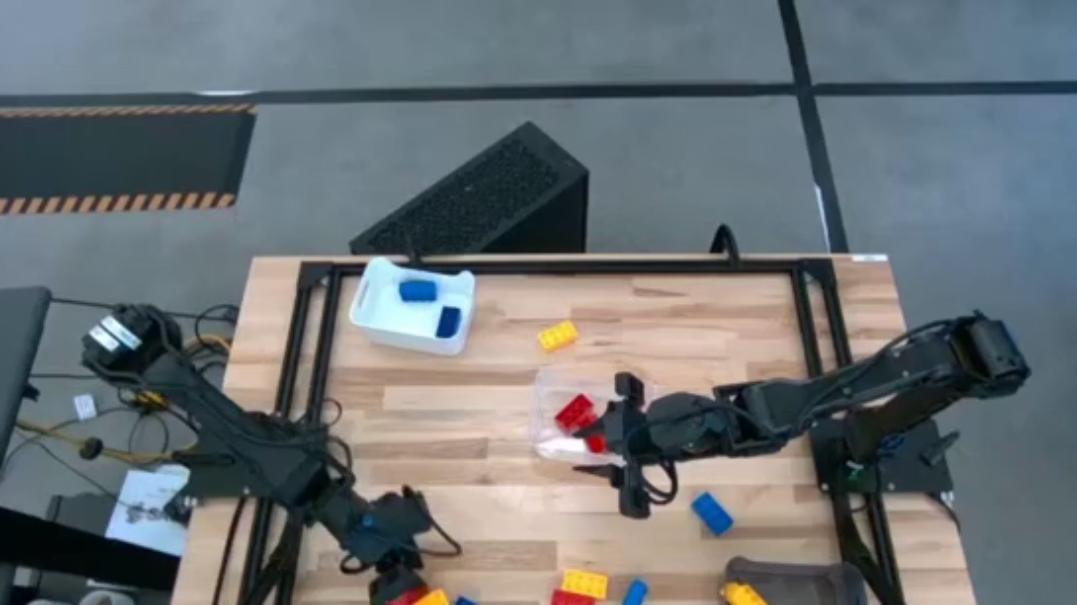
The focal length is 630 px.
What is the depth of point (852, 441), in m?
0.910
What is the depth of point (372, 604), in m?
0.783
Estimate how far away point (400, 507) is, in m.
0.851
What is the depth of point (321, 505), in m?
0.752
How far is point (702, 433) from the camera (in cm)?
66.7
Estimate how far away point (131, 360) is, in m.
0.712
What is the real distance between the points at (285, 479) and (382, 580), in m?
0.180
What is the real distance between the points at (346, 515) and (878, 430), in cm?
70.6
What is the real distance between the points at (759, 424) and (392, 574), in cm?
48.9
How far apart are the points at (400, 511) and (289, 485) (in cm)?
15.6
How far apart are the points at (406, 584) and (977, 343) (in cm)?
71.8
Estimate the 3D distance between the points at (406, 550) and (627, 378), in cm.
40.9
